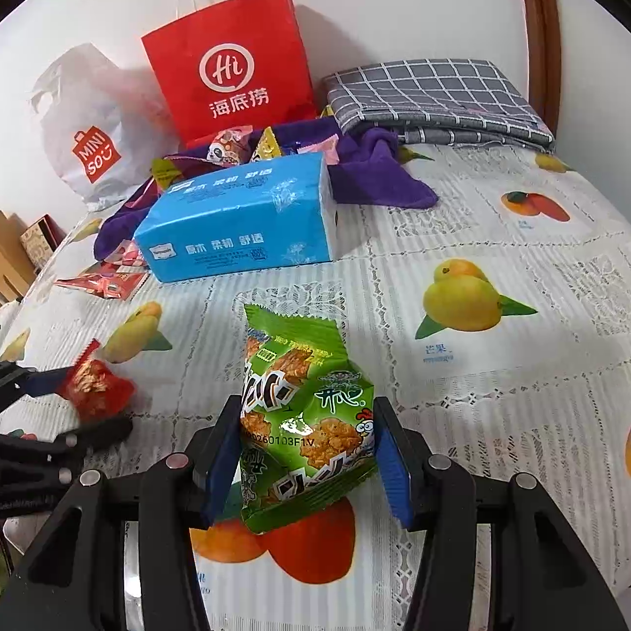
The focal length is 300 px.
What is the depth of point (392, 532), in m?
0.109
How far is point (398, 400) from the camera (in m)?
0.146
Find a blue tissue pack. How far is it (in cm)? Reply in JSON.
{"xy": [268, 214], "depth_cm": 19.5}
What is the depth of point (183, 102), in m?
0.359
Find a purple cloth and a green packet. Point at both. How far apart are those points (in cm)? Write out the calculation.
Purple cloth: pixel (369, 174), depth ≈ 24.6 cm
Green packet: pixel (306, 418), depth ≈ 9.4 cm
Offset in the image plane ≈ 17.5 cm
Depth offset = 24.6 - 9.4 = 15.2 cm
Straight-line distance = sqrt(offset in the image plane^2 + depth offset^2) = sqrt(17.5^2 + 15.2^2) = 23.2 cm
